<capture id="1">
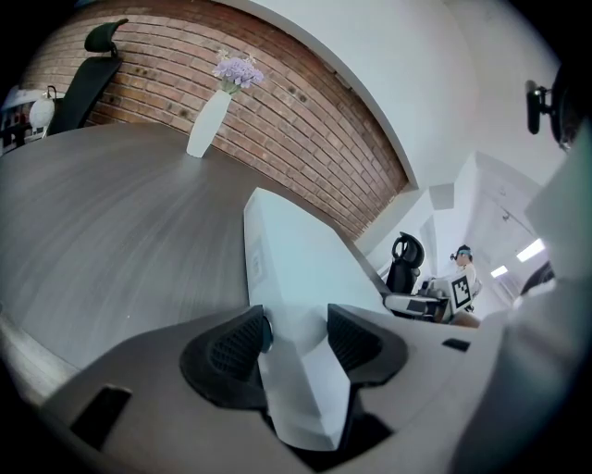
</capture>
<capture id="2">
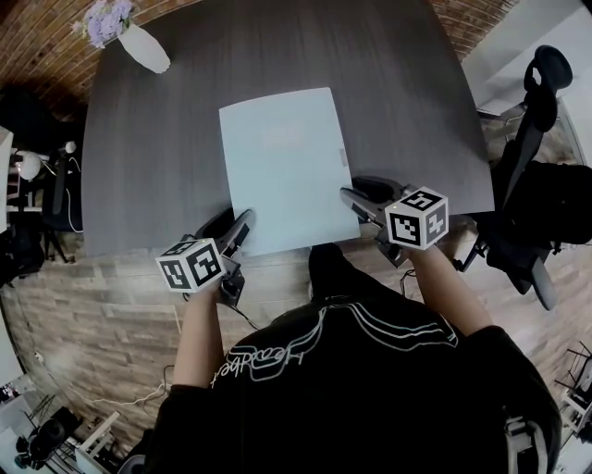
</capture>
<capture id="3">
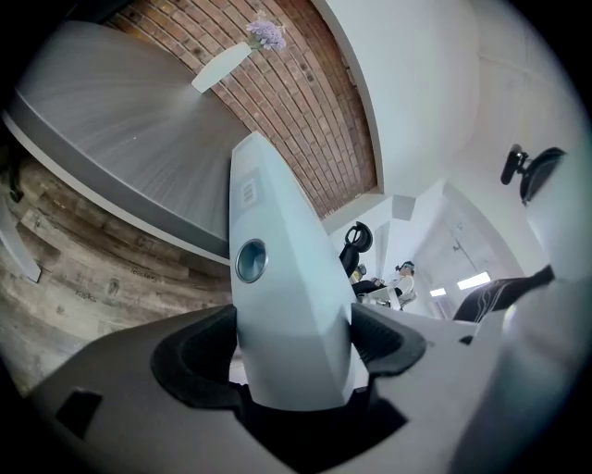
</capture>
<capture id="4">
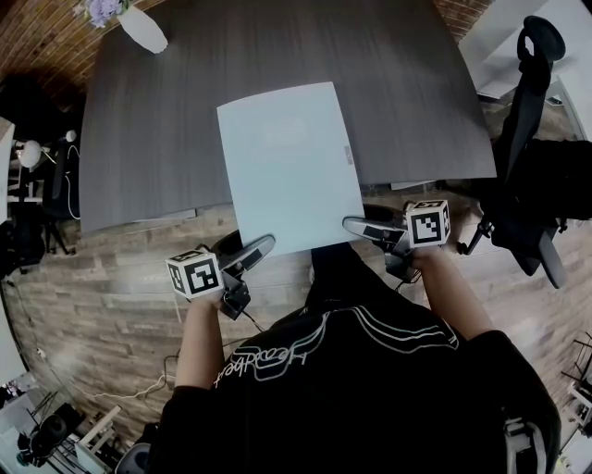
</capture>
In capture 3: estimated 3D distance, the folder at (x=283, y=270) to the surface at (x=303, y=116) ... 93 cm
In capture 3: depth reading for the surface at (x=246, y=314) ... 8 cm
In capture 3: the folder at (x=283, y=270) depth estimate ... 8 cm
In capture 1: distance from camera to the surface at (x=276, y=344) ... 9 cm
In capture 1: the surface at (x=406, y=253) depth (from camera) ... 69 cm
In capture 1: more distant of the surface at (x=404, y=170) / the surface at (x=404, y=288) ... the surface at (x=404, y=170)
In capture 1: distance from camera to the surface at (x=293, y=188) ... 83 cm
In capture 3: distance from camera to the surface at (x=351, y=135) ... 82 cm
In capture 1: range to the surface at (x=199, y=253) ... 15 cm
